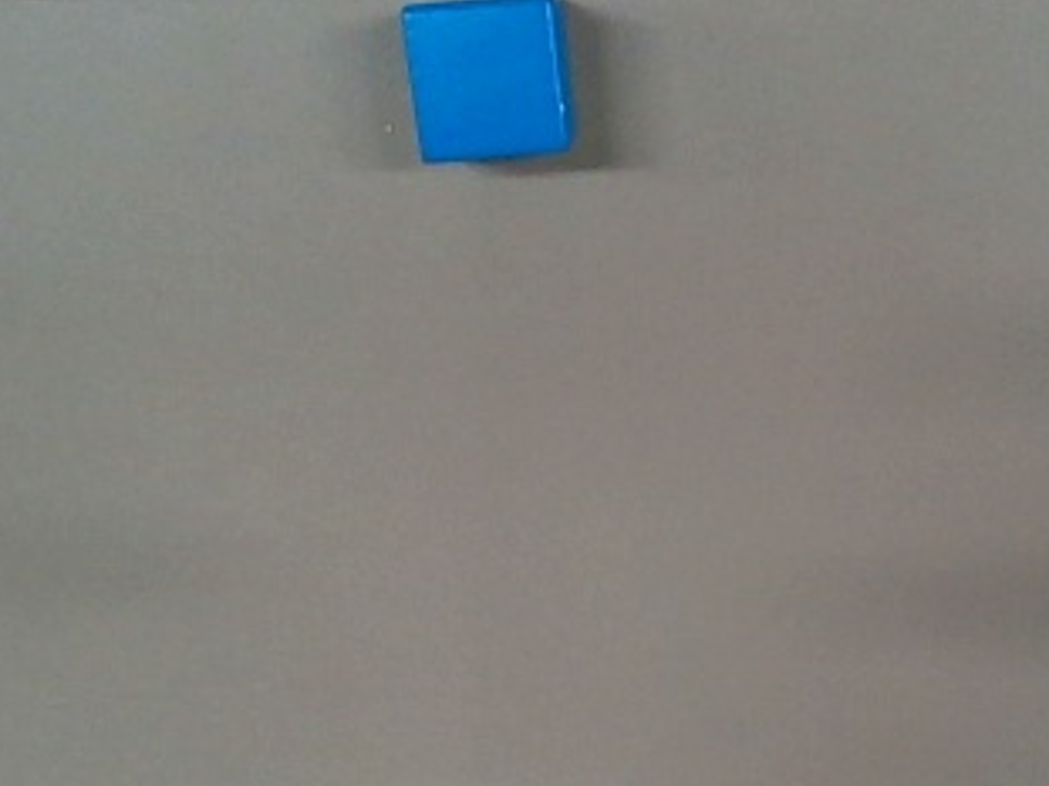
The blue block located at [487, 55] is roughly 51 mm across.
